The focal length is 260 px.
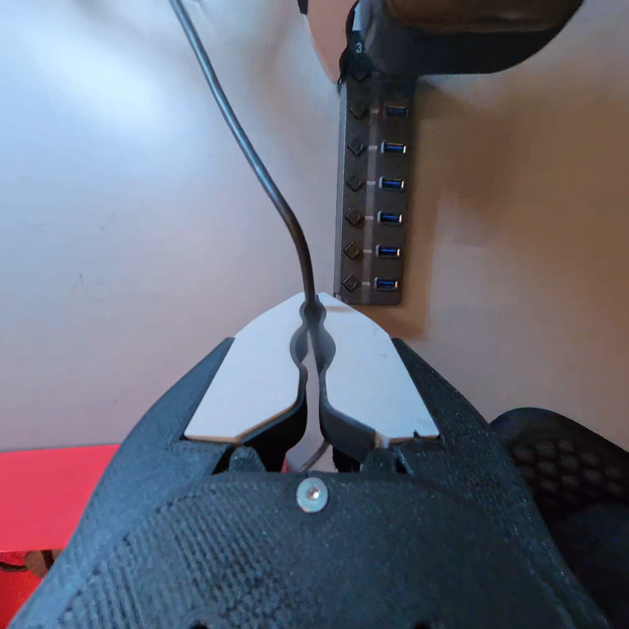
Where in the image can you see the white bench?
[102,204]

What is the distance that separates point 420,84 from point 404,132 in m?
0.05

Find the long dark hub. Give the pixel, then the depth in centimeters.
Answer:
(372, 204), 17.8 centimeters

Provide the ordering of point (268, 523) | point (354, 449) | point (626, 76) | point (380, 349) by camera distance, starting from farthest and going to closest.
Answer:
point (626, 76) > point (380, 349) > point (354, 449) > point (268, 523)

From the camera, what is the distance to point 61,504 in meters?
0.15

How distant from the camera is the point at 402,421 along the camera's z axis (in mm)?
68

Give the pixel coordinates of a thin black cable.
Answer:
(238, 132)

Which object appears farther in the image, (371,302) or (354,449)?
(371,302)

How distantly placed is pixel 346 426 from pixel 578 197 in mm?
256

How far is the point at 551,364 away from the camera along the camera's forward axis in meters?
0.21

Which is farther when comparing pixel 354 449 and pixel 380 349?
pixel 380 349

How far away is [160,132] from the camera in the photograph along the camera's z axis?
196 mm

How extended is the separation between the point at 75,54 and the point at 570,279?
0.40m

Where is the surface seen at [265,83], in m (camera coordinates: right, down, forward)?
(-0.036, -0.167, 0.191)

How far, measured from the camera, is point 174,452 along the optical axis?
0.06 meters

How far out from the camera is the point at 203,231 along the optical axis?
20.4cm

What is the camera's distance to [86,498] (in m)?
0.16

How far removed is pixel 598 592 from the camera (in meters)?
0.21

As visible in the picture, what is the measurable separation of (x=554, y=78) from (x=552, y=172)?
64 millimetres

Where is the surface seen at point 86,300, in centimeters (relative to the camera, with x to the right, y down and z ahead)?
(-18.2, -1.1, 21.1)
